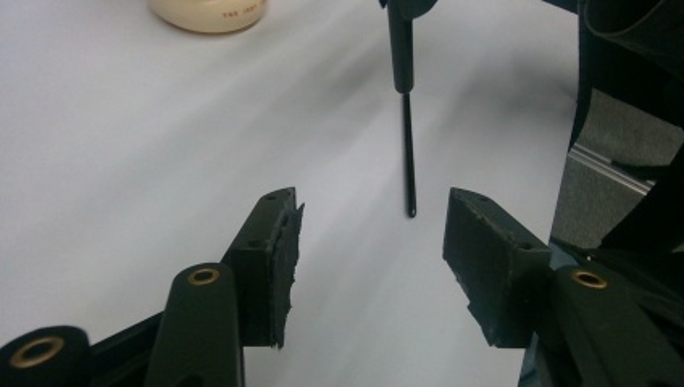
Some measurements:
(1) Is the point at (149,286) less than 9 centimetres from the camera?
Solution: No.
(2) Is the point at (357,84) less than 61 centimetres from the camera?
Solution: Yes.
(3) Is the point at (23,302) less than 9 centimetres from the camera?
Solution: No.
